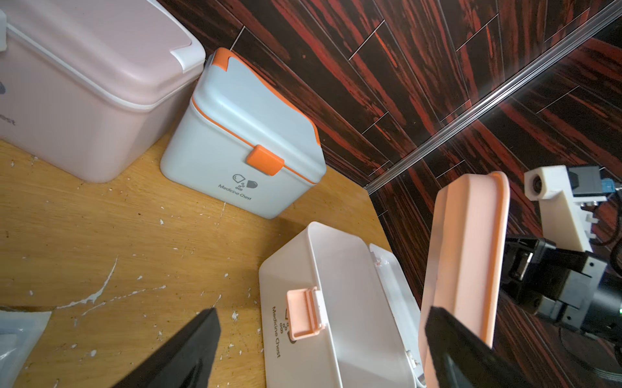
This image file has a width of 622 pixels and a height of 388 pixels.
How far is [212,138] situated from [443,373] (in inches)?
11.90

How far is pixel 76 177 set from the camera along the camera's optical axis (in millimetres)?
244

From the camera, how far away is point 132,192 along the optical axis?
0.278 meters

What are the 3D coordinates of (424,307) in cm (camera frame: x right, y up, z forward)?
(10.9, -10.7, 22.3)

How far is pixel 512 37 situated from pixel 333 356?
905 mm

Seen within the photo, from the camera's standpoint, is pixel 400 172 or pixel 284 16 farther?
pixel 400 172

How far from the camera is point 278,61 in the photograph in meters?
0.529

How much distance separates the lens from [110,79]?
17.7 cm

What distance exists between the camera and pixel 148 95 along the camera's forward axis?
0.650ft

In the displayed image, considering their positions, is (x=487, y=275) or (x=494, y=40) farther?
(x=494, y=40)

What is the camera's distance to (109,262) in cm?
22.8

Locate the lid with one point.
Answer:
(464, 251)

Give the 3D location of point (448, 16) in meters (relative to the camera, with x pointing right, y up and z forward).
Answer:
(0.325, 0.425, 0.545)

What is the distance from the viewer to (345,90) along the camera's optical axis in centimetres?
62.8

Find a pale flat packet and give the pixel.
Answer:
[16,335]

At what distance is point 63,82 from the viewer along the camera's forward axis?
17.8cm

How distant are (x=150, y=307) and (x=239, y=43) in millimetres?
495

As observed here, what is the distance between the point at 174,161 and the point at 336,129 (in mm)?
526

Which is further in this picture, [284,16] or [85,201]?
[284,16]
